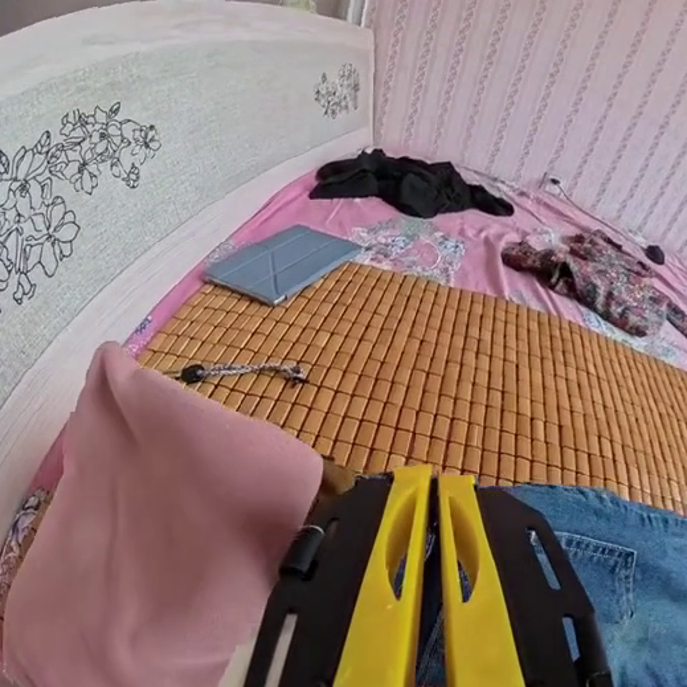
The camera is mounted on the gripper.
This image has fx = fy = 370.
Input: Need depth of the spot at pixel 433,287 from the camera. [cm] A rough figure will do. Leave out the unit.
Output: 72
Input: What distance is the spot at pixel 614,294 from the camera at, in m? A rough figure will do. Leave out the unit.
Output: 0.72
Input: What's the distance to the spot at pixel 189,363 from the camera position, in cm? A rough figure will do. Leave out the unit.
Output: 54
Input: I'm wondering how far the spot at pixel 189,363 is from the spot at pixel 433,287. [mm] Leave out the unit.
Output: 447
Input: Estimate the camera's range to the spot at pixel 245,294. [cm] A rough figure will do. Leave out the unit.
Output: 66
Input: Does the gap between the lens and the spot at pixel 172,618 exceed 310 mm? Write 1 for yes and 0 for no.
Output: 0
